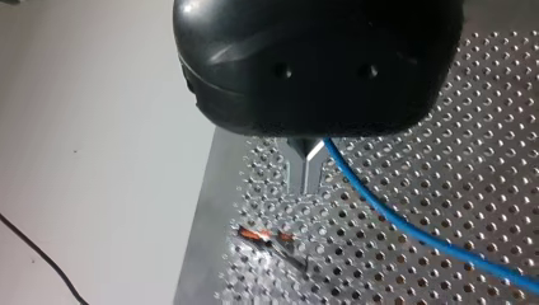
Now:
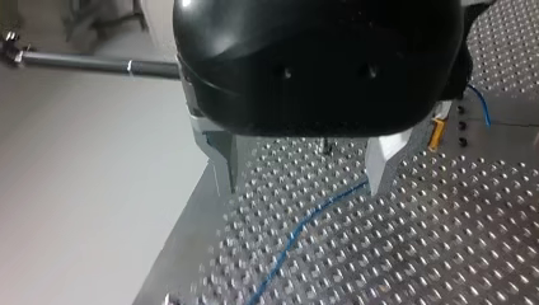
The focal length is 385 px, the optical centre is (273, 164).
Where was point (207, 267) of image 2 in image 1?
[247, 172]
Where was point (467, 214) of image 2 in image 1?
[458, 92]
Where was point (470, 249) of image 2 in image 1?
[459, 125]
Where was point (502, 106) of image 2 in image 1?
out of view
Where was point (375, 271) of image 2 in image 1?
[380, 155]
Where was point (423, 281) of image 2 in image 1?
[419, 158]
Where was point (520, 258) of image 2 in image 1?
[501, 126]
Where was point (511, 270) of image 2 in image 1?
[493, 137]
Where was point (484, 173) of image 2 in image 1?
[477, 48]
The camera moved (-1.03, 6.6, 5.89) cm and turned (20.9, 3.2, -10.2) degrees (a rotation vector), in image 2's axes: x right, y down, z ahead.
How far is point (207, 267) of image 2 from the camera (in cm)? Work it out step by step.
Same point in image 1: (247, 172)
Lens distortion: small
Corrected for the turn = (247, 172) rotated by (-20.9, -3.2, 10.2) degrees = (208, 313)
Parallax in y = 313 − 267 = 46 px
Pixels from centre = 313 − 164 = 149 px
Depth = (focal length × move down − pixels from centre × move ahead) ÷ parallax = (385 × 6.6 − 149 × 5.89) ÷ 46 = (2541 − 877.61) ÷ 46 = 1663.39 ÷ 46 = 36.2 cm
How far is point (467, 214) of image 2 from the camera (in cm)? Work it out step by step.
Same point in image 1: (458, 92)
Lens distortion: small
Corrected for the turn = (458, 92) rotated by (-20.9, -3.2, 10.2) degrees = (432, 265)
Parallax in y = 265 − 214 = 51 px
Pixels from centre = 265 − 164 = 101 px
Depth = (focal length × move down − pixels from centre × move ahead) ÷ parallax = (385 × 6.6 − 101 × 5.89) ÷ 51 = (2541 − 594.89) ÷ 51 = 1946.11 ÷ 51 = 38.2 cm
